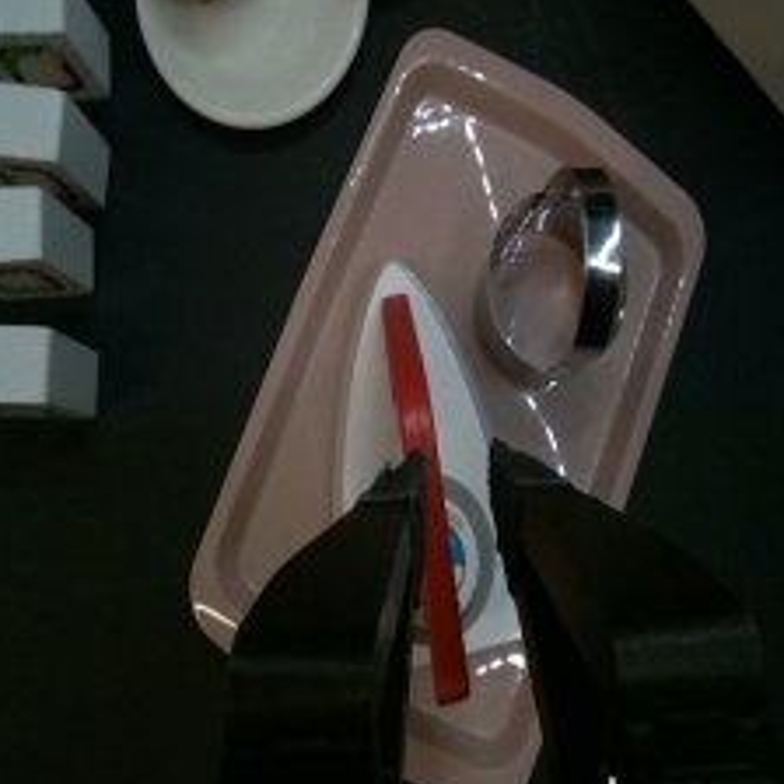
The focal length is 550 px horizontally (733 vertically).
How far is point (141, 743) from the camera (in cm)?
21.1
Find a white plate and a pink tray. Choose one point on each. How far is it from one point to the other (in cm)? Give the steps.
White plate: pixel (264, 50), depth ≈ 24.3 cm
Pink tray: pixel (316, 400), depth ≈ 23.0 cm
Gap in the image plane ≈ 12.0 cm
Depth gap = 24.3 − 23.0 = 1.3 cm
Straight-line distance = √(gap in the image plane² + depth gap²) = √(12.0² + 1.3²) = 12.1 cm
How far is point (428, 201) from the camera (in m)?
0.245
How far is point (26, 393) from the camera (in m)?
0.192
